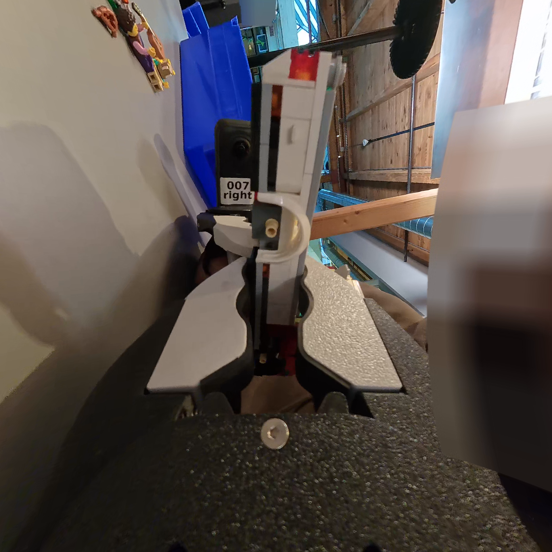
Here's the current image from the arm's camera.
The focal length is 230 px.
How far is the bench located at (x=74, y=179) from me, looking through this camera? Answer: 0.11 metres
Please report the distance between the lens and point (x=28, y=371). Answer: 0.07 metres
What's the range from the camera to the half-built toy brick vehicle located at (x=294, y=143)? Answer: 0.08 metres
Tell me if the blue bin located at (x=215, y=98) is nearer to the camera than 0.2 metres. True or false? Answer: false
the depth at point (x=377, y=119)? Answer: 4.47 metres
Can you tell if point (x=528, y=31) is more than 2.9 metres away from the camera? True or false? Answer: false
